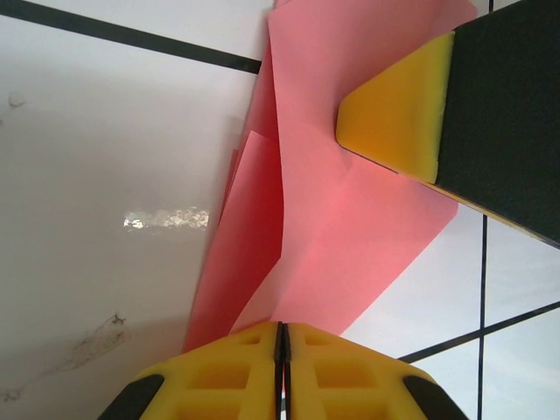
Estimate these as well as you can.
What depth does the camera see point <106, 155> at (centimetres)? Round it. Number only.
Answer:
8
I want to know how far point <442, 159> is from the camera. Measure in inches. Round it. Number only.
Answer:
3
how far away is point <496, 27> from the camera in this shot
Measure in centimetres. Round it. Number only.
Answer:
7
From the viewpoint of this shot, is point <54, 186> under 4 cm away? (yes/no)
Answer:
no
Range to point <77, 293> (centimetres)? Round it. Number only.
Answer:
8
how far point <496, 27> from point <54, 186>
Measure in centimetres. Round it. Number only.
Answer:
10
